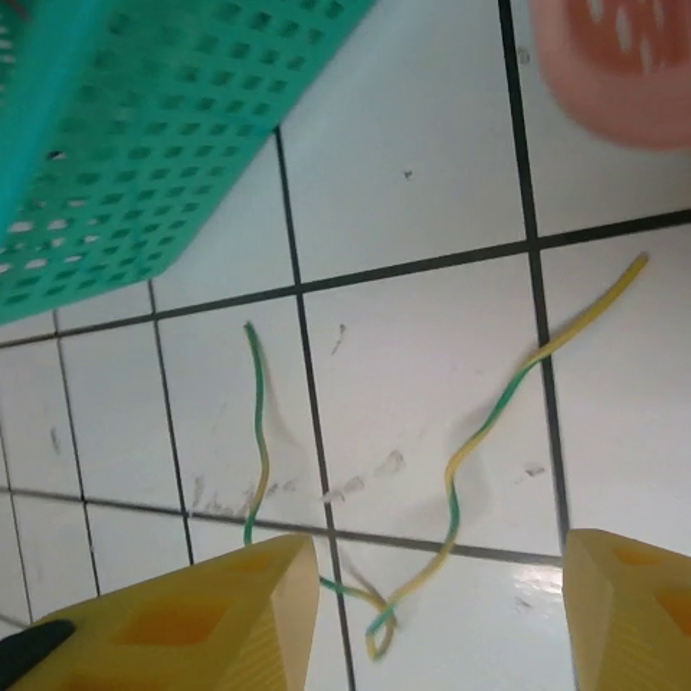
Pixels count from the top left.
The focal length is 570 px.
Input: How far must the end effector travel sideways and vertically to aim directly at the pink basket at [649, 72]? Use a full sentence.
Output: You point straight at the pink basket at [649, 72] after moving 2.7cm to the right and 7.2cm up.
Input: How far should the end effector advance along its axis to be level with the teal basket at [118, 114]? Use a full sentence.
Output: Ignoring sideways offset, the teal basket at [118, 114] is ahead of the fingertips along the approach axis by 9.4cm.
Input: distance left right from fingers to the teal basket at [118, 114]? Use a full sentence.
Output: The horizontal offset in the image from the tool tip to the teal basket at [118, 114] is 8.4cm to the left.
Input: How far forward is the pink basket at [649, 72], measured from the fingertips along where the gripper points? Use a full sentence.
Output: The forward offset of the pink basket at [649, 72] from the gripper's fingertips along the tool axis is 1.5cm.
